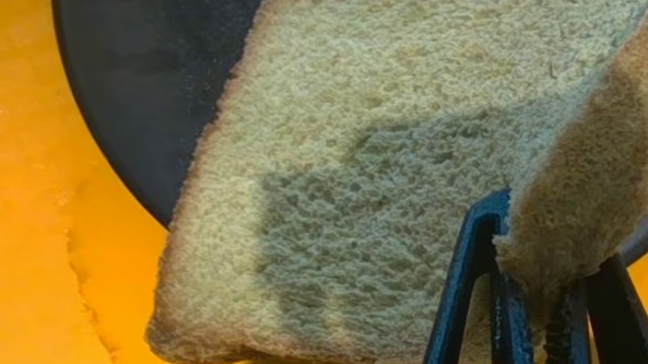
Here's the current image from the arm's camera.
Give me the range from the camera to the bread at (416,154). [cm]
Close to 14.4 cm.

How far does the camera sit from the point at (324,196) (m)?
Depth: 0.153 m.

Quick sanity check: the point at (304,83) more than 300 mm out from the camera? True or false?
false

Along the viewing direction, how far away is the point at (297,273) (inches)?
Close to 5.9 in.

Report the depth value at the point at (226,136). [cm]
16.9 cm, roughly.

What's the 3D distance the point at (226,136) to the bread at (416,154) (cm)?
Around 4.8 cm, point to point.

